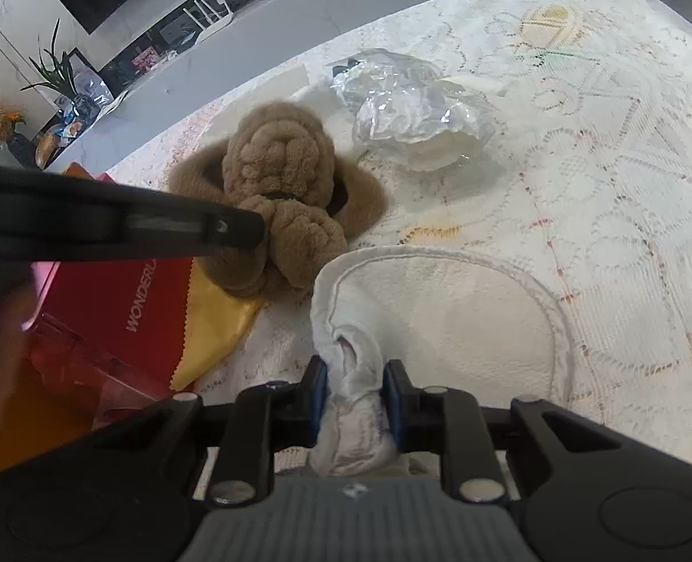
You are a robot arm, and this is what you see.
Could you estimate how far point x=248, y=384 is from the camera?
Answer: Roughly 0.241 meters from the viewpoint.
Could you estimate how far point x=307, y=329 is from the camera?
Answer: Roughly 0.241 meters from the viewpoint.
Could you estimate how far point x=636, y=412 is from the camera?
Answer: Roughly 0.135 meters from the viewpoint.
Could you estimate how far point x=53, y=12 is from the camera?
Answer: Roughly 1.500 meters from the viewpoint.
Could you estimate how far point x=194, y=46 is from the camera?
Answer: Roughly 1.582 meters from the viewpoint.
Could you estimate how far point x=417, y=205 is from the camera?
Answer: Roughly 0.255 meters from the viewpoint.
